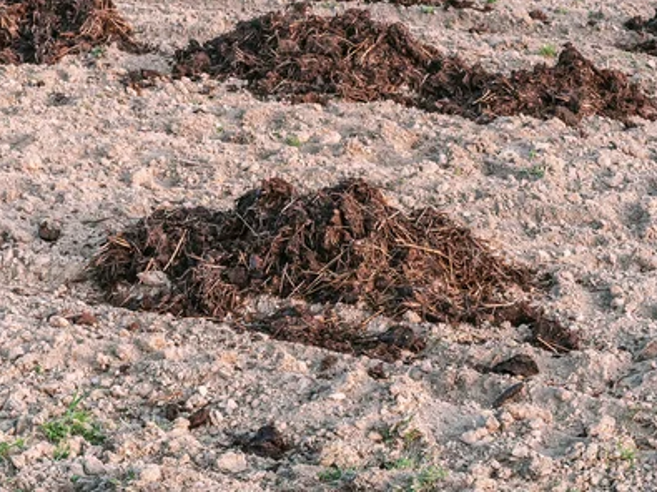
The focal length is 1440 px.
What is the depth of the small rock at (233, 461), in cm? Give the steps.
Edges: (215, 462), (247, 462)
Actual size ≈ 10.5 cm
Size in pixels = 247 - 215 = 32 px
Distance = focal length × actual size / size in pixels = 1440 × 10.5 / 32 = 472.5 cm
